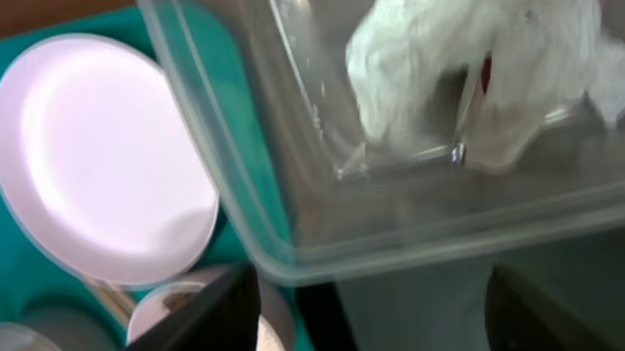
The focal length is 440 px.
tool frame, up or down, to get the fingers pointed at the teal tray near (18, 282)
The gripper should go down.
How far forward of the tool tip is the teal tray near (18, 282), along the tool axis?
About 21.8 cm, forward only.
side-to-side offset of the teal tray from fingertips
From here, 31.2 cm left.
